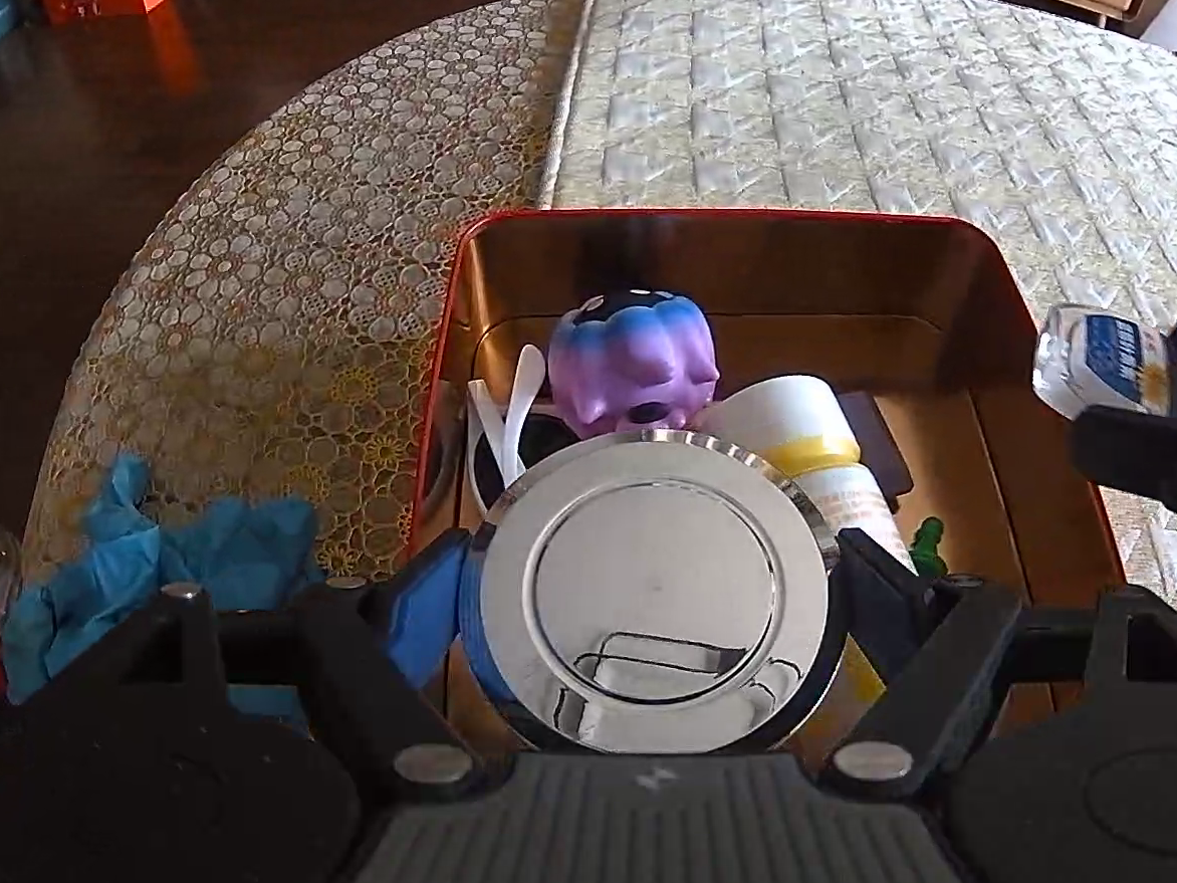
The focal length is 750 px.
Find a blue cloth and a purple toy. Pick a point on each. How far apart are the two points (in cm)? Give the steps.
Blue cloth: pixel (240, 552), depth ≈ 20.0 cm
Purple toy: pixel (631, 357), depth ≈ 21.6 cm
Difference in the image plane ≈ 13.4 cm
Depth difference = 21.6 - 20.0 = 1.6 cm
Distance = √(difference in the image plane² + depth difference²) = √(13.4² + 1.6²) = 13.5 cm
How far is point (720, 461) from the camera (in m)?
0.143
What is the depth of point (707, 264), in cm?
26.2
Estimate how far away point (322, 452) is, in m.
0.258
